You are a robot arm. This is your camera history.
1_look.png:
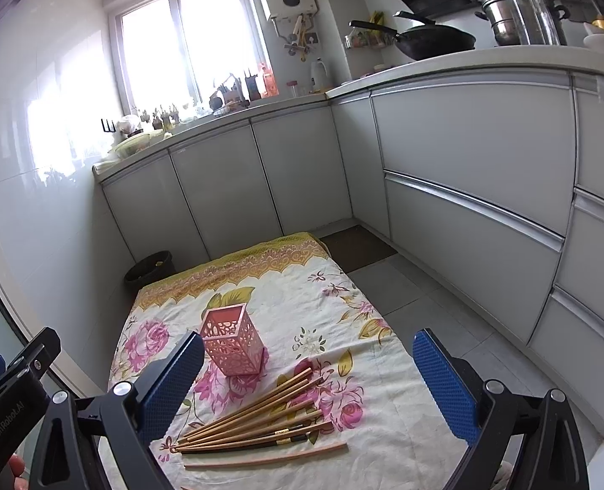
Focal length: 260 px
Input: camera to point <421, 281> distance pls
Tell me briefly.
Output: Close to 0.955 m.
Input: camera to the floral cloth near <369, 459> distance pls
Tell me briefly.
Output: Looks like 0.226 m.
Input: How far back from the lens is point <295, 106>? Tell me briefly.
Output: Somewhere near 1.136 m.
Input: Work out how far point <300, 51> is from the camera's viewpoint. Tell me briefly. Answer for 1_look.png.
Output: About 1.451 m.
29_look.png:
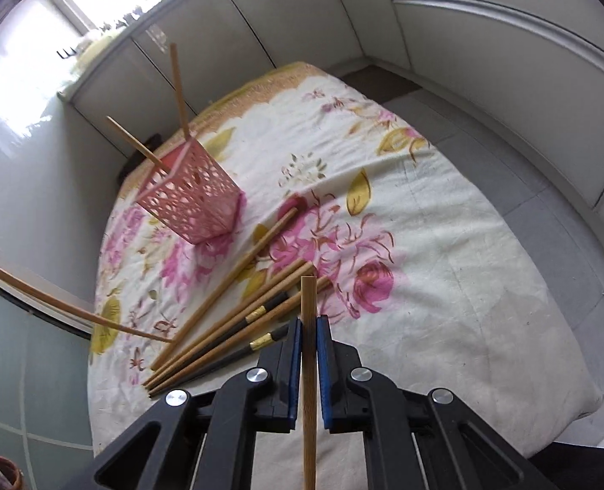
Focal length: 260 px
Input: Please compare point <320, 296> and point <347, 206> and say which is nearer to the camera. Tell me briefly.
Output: It looks like point <320, 296> is nearer.
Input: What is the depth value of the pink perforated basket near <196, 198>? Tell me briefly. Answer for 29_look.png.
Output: It's 0.247 m away.
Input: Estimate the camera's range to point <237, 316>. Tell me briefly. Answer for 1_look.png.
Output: The camera is 0.427 m from point <237, 316>.
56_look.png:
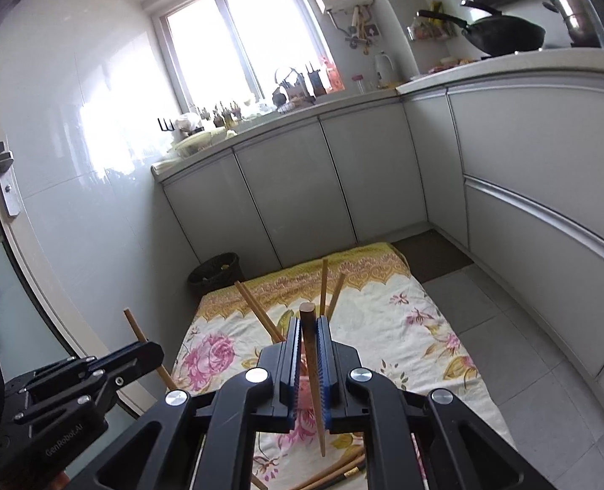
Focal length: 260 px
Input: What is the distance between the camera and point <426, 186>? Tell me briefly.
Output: That's 1.155 m.
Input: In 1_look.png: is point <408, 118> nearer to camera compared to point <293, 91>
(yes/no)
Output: Yes
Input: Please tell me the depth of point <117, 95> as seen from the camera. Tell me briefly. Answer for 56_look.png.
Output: Approximately 0.847 m.
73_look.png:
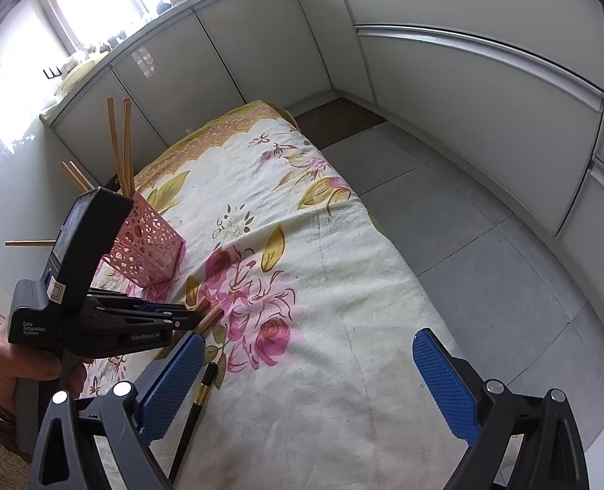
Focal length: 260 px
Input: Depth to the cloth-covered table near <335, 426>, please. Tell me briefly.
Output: That's 0.140 m.
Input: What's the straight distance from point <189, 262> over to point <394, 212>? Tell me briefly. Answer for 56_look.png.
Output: That's roughly 1.055 m.
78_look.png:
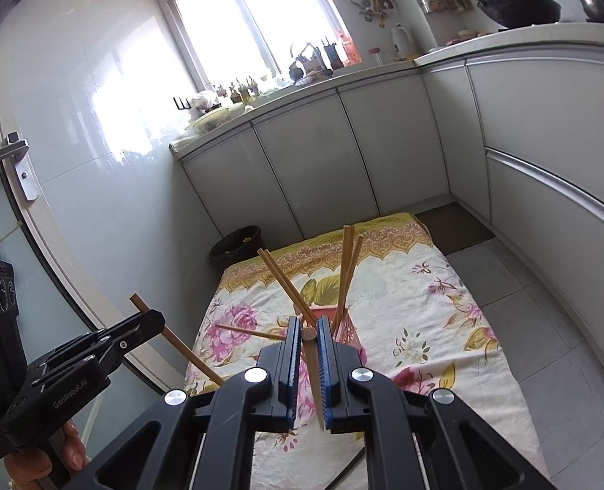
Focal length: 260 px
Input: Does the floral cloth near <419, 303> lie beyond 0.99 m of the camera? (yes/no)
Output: No
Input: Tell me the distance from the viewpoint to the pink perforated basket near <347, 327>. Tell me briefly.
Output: It's about 0.366 m away.
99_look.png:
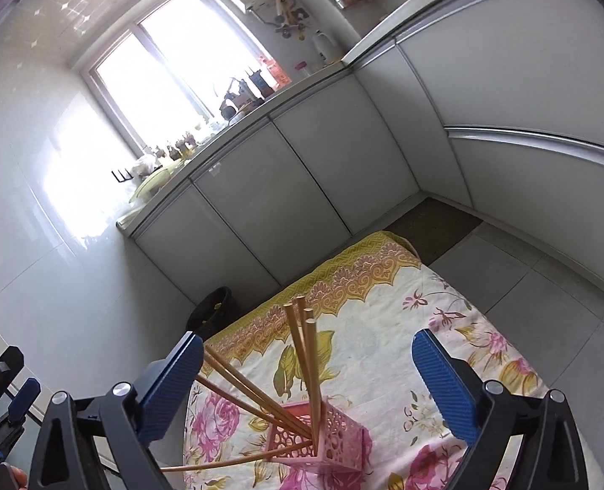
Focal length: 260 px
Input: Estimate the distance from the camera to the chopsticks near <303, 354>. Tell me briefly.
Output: About 0.228 m from the camera.
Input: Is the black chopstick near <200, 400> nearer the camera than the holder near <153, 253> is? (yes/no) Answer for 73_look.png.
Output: Yes
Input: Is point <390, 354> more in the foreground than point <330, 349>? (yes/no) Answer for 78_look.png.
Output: No
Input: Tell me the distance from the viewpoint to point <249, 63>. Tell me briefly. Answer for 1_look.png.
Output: I'd estimate 1.512 m.
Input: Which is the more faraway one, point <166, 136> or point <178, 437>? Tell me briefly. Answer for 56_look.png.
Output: Point <166, 136> is deeper.
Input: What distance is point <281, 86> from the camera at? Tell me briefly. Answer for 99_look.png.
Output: Around 1.381 m.
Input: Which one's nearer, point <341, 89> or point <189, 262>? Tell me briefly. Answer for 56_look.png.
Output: Point <189, 262> is closer to the camera.
